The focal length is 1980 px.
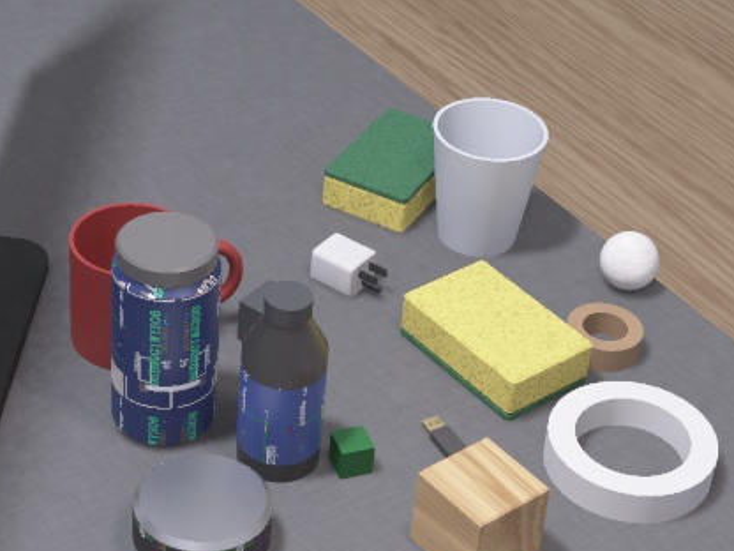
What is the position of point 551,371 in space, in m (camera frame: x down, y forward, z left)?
(0.064, 1.330, -0.123)

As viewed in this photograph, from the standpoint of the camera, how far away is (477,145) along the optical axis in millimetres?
1492

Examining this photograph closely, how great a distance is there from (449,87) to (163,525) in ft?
5.84

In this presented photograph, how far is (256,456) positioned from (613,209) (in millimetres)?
1487

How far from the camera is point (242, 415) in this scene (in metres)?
1.25

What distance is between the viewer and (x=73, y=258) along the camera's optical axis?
51.55 inches

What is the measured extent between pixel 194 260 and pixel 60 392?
174 millimetres

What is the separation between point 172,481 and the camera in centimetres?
120.8

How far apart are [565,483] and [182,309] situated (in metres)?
0.27

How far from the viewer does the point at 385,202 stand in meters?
1.48

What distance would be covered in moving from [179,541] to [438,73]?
182.1 cm

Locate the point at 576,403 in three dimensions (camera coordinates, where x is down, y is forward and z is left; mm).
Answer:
(85, 1314, -138)

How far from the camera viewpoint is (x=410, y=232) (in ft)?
4.90

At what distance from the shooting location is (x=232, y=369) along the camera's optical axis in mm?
1351

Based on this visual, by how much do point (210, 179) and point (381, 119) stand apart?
0.14m

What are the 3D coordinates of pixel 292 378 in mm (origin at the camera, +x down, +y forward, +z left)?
(63, 1214, 46)

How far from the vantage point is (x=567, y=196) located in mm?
2689

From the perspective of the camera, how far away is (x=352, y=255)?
1420 mm
